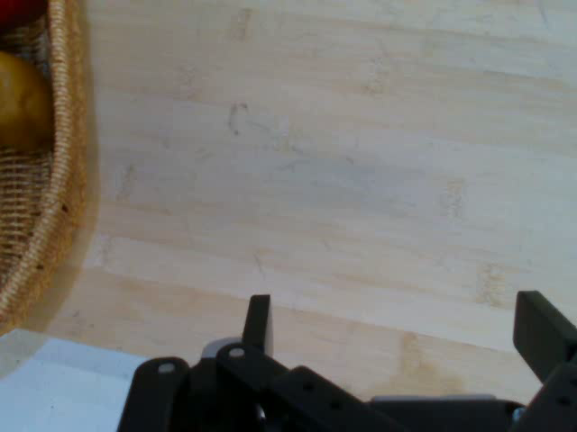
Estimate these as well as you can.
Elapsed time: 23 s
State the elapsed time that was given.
The elapsed time given is 23 seconds.
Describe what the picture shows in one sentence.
A black gripper is over a light wooden surface, with a woven basket holding a yellowish item and a red item partly in view at the left.
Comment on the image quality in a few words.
Slightly soft, evenly lit
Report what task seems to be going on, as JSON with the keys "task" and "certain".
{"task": "possibly picking or placing items around a basket with a gripper", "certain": false}
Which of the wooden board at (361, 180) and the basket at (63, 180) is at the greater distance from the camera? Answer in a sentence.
I think the wooden board.
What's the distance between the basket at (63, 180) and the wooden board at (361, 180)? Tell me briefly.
Best guess: 17.2 centimetres.
